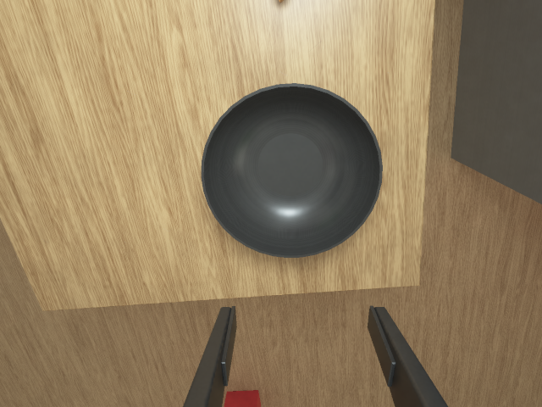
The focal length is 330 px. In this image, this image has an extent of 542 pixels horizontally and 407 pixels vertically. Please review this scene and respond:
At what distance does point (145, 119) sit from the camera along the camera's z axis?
1.309 ft

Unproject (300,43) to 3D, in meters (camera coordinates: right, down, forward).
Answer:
(0.032, -0.177, 0.360)

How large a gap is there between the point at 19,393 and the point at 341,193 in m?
1.989

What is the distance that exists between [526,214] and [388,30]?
3.613 ft

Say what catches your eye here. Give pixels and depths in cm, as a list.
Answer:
- bowl (291, 170): 41.0 cm

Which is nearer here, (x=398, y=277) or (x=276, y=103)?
(x=276, y=103)

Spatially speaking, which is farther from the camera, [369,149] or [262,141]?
[262,141]

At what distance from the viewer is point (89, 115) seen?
401mm

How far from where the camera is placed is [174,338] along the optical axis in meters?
1.404

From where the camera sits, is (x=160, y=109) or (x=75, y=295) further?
(x=75, y=295)

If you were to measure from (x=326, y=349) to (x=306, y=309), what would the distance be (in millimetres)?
229

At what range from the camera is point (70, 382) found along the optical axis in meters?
1.534

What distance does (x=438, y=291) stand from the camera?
4.108 feet

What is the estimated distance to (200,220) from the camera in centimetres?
44.6

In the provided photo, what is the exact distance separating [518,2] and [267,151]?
70.9 cm

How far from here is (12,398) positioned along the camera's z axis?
159.3 centimetres

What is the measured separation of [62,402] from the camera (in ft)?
5.208

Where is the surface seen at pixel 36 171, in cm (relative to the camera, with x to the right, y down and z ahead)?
(-31.0, -4.2, 43.1)
